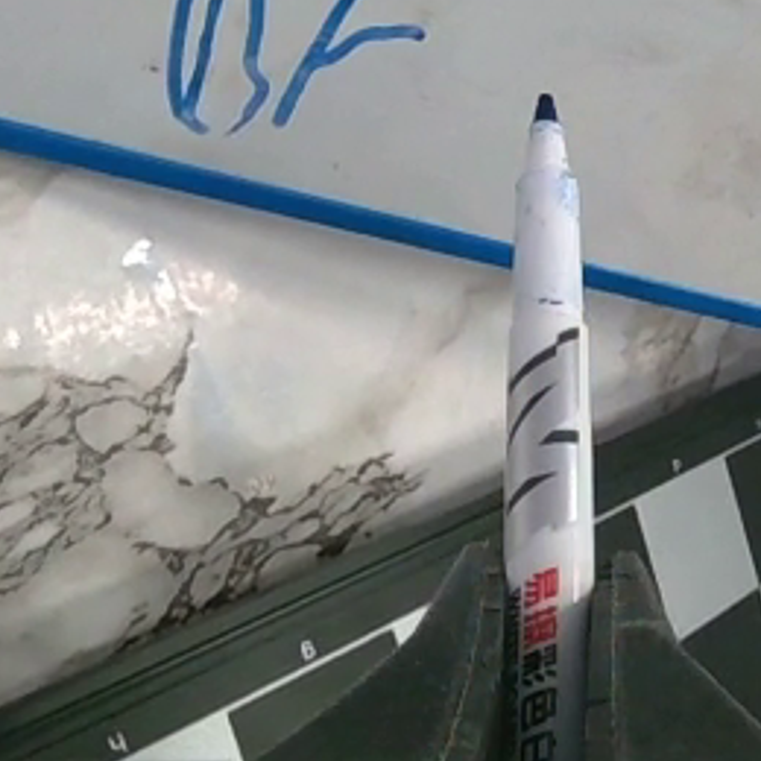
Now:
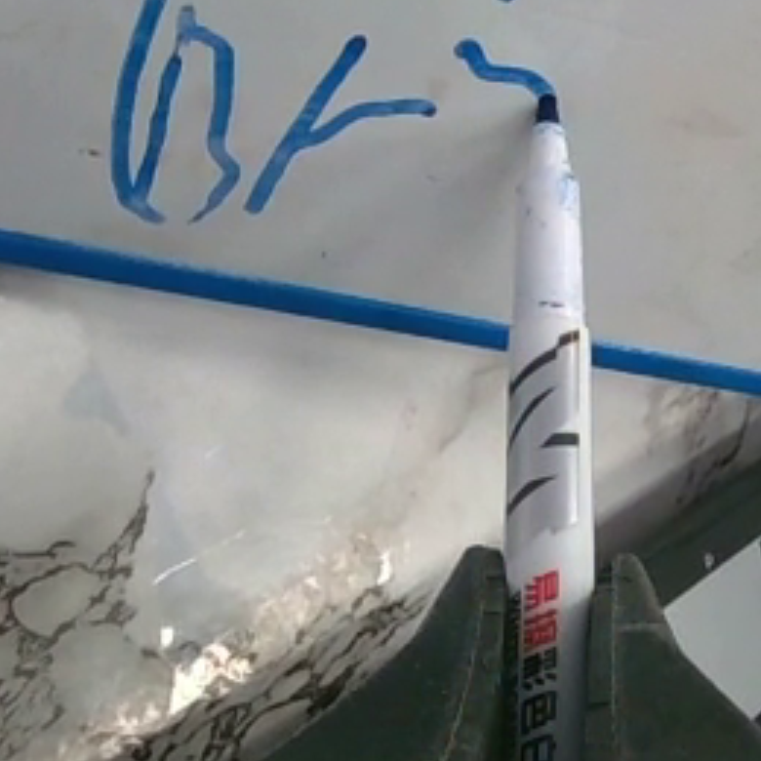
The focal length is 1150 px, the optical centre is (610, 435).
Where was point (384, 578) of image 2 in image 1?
[386, 451]
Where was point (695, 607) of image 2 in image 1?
[662, 504]
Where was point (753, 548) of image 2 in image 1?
[718, 461]
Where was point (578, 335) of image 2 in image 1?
moved
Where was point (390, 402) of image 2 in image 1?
[394, 303]
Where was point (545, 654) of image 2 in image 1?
on the gripper
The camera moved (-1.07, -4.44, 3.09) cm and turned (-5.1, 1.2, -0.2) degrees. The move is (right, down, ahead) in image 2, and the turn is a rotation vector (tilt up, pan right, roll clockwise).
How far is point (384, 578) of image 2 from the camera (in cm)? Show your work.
In image 1: (386, 451)
Lens distortion: small
Corrected for the turn = (386, 451) rotated by (5.1, -1.2, 0.2) degrees = (360, 347)
Disparity in y = 347 − 578 = -231 px
Pixels from centre = 347 − 435 = -88 px
Depth = (focal length × move down − pixels from centre × move ahead) / disparity = (1150 × (-4.44) − (-88) × 3.09) / (-231) = (-5106 − (-271.92)) / (-231) = -4834.08 / (-231) = 20.9 cm
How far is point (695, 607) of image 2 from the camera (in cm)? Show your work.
In image 1: (662, 504)
Lens distortion: small
Corrected for the turn = (662, 504) rotated by (5.1, -1.2, 0.2) degrees = (638, 402)
Disparity in y = 402 − 607 = -205 px
Pixels from centre = 402 − 435 = -33 px
Depth = (focal length × move down − pixels from centre × move ahead) / disparity = (1150 × (-4.44) − (-33) × 3.09) / (-205) = (-5106 − (-101.97)) / (-205) = -5004.03 / (-205) = 24.4 cm
